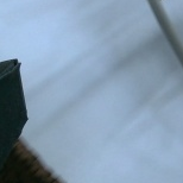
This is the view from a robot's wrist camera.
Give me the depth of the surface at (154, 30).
389 mm
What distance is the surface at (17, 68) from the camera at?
95 mm
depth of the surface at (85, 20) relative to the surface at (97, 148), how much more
114 mm
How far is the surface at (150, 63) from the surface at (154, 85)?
37 mm
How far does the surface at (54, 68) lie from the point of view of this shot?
315 mm
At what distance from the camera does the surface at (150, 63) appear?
345 mm
